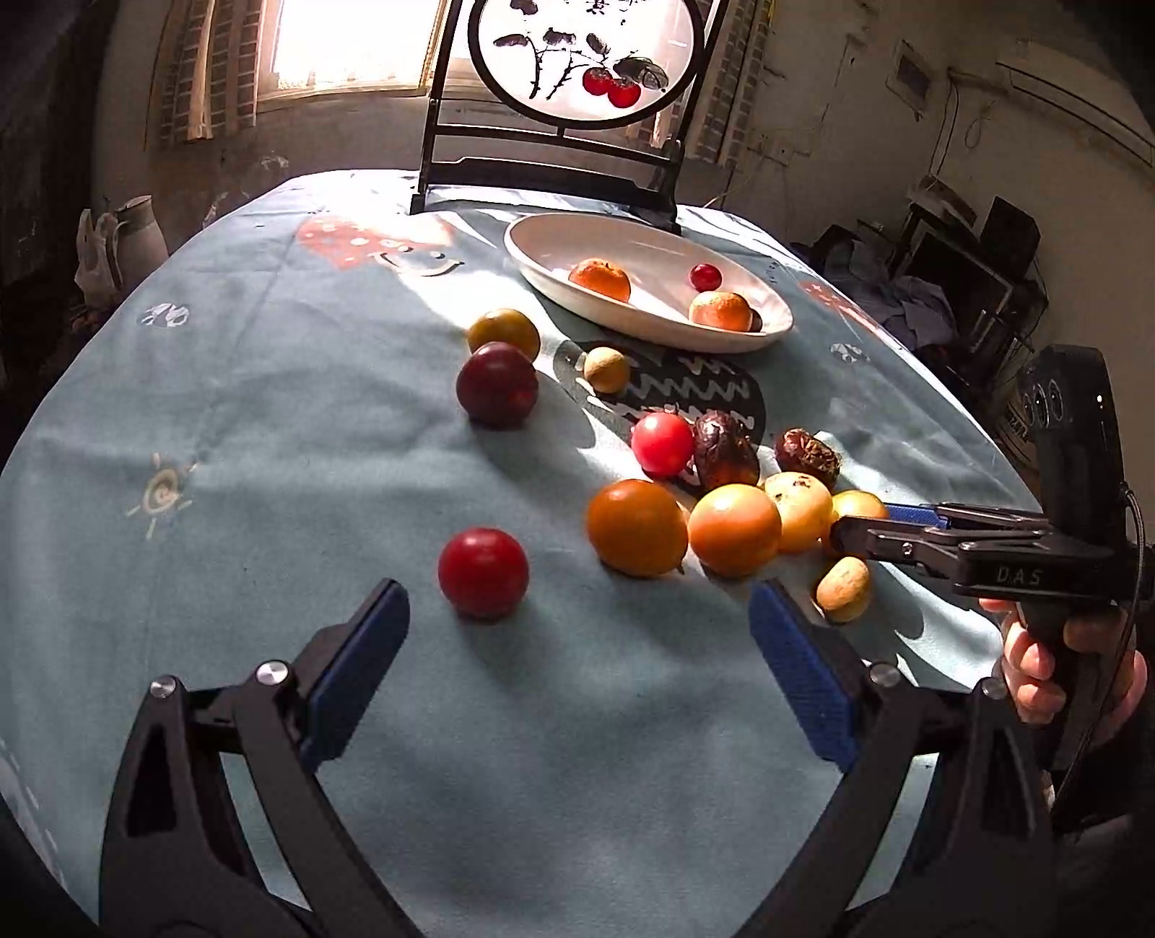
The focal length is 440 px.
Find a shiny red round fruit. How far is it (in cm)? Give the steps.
Position in the image: (482, 581)
Edge pixels: (437, 575), (529, 575)
Size in the image = 529 - 437 = 92 px
Physical size: about 2.9 cm
Distance = focal length * physical size / size in the image = 440 * 2.9 / 92 = 13.9 cm
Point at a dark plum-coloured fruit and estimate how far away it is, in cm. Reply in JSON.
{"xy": [497, 384], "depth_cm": 19.6}
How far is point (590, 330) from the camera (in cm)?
29.3
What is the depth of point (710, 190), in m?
1.113
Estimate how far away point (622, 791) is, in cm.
10.7
